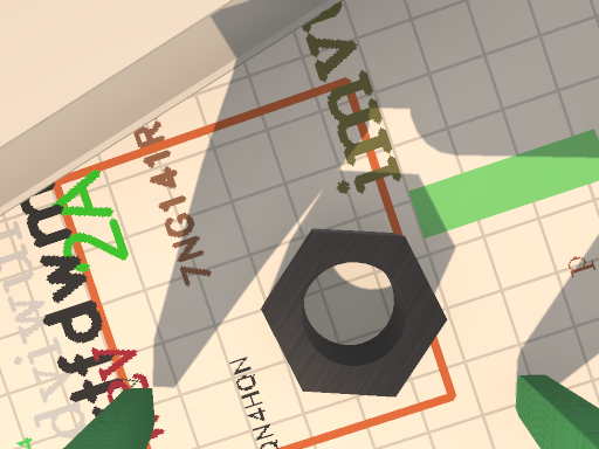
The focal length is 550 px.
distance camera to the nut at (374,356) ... 112 millimetres
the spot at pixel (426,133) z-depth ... 124 millimetres
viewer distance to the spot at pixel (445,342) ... 125 millimetres
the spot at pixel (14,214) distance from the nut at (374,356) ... 88 millimetres
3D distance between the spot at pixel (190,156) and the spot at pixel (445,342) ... 72 millimetres
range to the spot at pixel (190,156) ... 126 millimetres
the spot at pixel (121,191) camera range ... 127 millimetres
